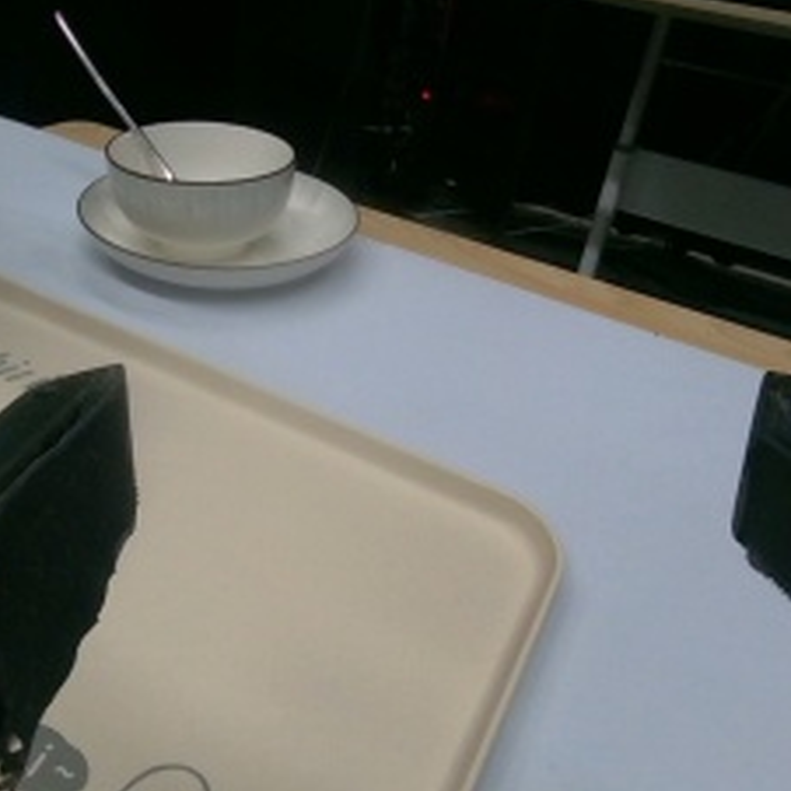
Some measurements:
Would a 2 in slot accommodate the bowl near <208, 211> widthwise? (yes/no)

No

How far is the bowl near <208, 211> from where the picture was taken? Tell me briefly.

The z-distance from the camera to the bowl near <208, 211> is 43.5 cm.

